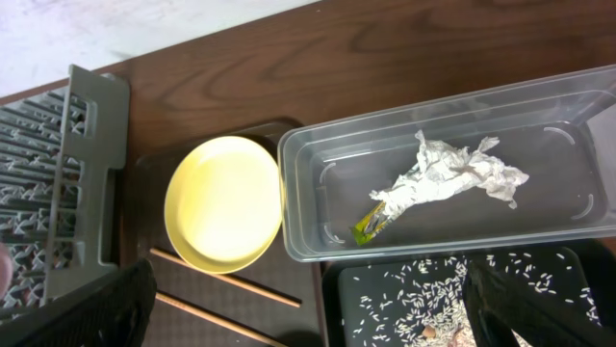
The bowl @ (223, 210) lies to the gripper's left.
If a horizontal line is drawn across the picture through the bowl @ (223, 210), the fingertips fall below it.
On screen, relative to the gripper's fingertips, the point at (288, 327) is lower.
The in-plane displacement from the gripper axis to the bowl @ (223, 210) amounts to 0.116 m left and 0.160 m down.
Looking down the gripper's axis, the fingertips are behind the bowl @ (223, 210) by 0.305 m.
